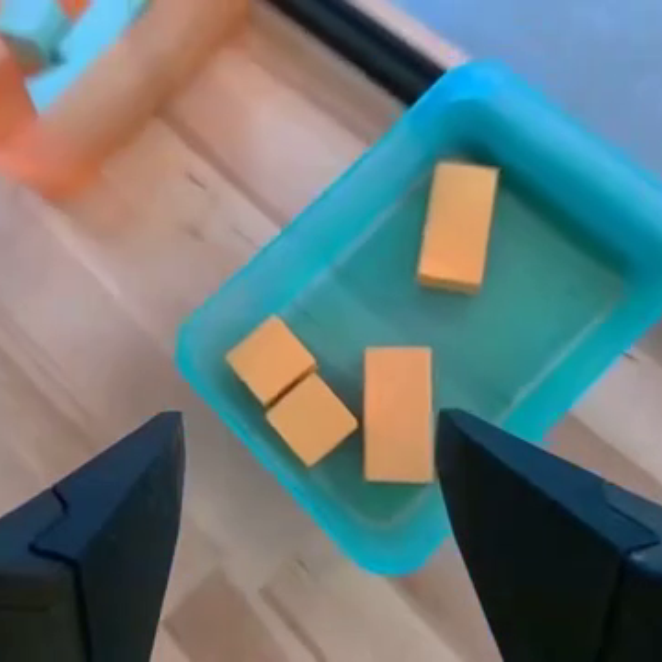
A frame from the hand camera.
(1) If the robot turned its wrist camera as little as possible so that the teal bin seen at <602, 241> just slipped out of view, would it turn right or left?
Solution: left
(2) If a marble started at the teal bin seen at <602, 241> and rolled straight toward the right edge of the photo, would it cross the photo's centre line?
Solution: no
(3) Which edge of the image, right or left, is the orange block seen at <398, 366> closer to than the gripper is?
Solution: right
